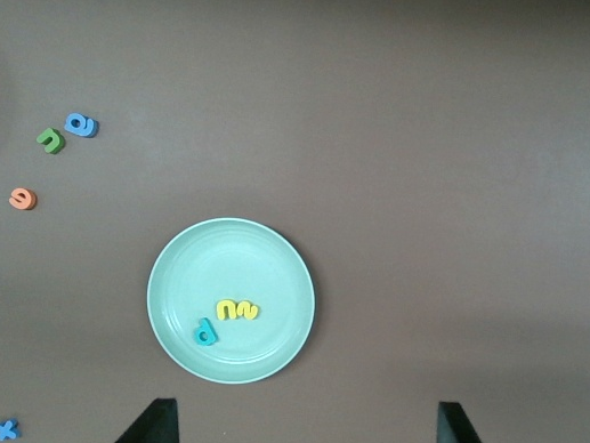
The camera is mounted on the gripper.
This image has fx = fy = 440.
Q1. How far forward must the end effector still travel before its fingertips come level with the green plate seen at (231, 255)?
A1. Roughly 375 millimeters.

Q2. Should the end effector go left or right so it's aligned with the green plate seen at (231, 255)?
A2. Left, judging by the image.

